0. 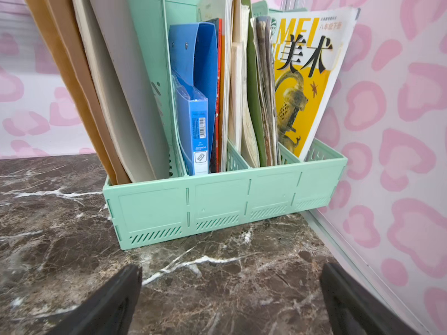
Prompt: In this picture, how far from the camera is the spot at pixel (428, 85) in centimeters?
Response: 22.0 centimeters

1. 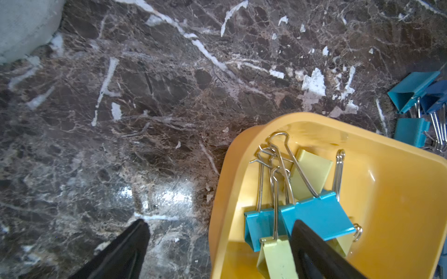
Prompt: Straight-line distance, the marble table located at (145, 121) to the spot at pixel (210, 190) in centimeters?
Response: 8.9 centimeters

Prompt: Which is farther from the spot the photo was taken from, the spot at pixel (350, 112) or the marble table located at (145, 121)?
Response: the spot at pixel (350, 112)

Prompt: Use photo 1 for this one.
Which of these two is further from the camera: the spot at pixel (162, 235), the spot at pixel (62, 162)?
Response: the spot at pixel (162, 235)

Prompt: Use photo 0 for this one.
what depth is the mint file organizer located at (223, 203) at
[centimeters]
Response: 24.5 centimeters

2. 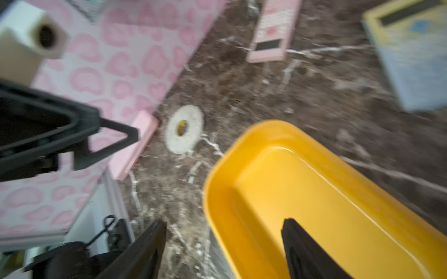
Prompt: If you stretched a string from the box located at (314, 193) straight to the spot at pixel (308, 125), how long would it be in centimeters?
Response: 9.6 centimeters

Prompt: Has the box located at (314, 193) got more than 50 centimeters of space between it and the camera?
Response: no

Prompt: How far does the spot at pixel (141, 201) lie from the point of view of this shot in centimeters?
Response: 39.7 centimeters

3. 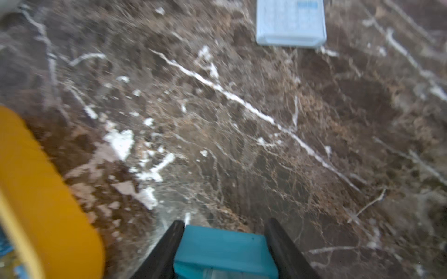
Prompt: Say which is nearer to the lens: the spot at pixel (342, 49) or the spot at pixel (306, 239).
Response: the spot at pixel (306, 239)

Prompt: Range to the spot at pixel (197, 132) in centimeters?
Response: 17.3 centimeters

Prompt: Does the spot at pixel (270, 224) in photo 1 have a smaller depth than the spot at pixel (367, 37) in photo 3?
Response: yes

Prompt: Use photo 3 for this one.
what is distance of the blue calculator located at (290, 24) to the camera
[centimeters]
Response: 18.4 centimeters

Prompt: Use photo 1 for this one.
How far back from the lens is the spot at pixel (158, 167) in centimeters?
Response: 14.5 centimeters

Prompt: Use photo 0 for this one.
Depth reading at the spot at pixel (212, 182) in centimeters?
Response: 22.3 centimeters

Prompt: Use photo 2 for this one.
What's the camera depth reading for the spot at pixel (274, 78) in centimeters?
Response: 31.1 centimeters

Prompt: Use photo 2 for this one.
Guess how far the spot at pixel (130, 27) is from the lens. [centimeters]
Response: 41.5 centimeters

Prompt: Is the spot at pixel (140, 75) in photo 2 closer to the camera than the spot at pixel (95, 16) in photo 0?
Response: no

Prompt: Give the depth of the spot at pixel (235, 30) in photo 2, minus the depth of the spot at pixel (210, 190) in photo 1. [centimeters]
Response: 26.5 centimeters

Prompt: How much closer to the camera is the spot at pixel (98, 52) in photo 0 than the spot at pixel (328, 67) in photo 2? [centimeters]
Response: 9.7 centimeters

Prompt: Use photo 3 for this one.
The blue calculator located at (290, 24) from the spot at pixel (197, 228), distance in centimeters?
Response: 22.0 centimeters

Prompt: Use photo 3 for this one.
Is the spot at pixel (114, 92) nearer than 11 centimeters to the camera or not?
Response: no

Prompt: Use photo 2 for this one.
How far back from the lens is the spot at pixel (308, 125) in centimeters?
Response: 25.0 centimeters

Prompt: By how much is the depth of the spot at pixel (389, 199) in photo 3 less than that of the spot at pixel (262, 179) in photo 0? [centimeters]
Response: 8.8 centimeters

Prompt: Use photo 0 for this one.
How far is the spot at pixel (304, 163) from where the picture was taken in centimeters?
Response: 25.6 centimeters

